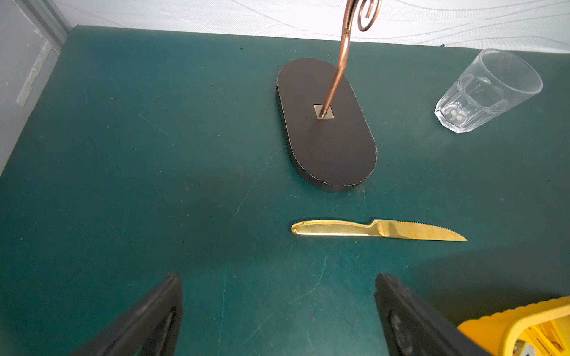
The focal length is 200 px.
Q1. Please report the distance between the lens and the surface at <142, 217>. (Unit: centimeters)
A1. 21.2 cm.

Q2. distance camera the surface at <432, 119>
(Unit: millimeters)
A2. 329 mm.

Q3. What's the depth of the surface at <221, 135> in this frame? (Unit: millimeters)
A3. 266 mm.

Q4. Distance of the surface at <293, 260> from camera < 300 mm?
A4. Yes.

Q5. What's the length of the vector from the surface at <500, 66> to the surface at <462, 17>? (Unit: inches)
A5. 7.4 in.

